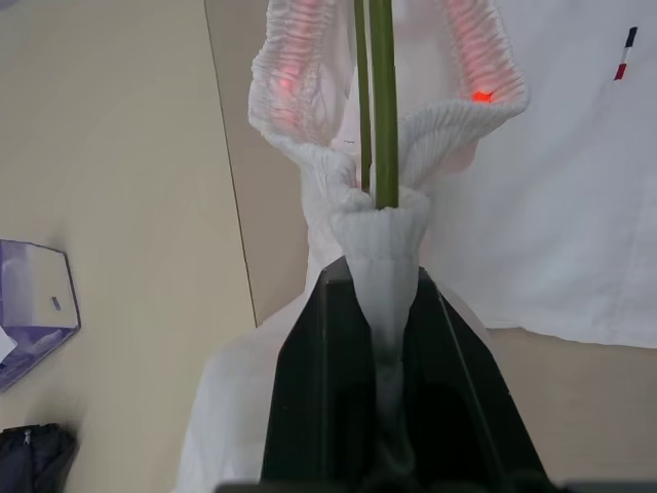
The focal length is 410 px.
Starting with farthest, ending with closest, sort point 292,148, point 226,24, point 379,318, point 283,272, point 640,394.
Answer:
point 226,24 > point 283,272 > point 640,394 > point 292,148 > point 379,318

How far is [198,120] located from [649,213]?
0.330 meters

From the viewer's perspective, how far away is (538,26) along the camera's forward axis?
0.794ft

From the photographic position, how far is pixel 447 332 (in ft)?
0.203

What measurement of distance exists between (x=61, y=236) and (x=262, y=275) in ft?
0.844

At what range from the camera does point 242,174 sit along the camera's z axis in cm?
31.2

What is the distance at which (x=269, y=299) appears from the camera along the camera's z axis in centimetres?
26.5

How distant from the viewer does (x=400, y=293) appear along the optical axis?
0.064 m

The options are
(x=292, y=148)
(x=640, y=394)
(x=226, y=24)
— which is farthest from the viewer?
(x=226, y=24)

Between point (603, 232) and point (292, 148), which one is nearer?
point (292, 148)

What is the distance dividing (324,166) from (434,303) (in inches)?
1.38

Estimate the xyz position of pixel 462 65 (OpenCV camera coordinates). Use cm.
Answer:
(3.6, -4.9, 10.8)

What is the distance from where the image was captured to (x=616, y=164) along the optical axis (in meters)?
0.207

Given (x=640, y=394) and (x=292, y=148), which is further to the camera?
(x=640, y=394)

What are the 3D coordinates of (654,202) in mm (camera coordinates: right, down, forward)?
(162, -22, 197)

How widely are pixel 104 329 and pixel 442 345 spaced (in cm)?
35.2

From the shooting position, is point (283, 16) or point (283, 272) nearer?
point (283, 16)

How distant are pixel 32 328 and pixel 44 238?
0.413ft

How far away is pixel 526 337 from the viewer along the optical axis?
20.4 centimetres

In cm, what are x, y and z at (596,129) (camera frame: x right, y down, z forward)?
(14.5, -6.4, 21.5)

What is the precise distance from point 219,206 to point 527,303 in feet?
0.734

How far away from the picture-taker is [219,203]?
315 mm

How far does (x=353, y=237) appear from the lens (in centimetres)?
6.3
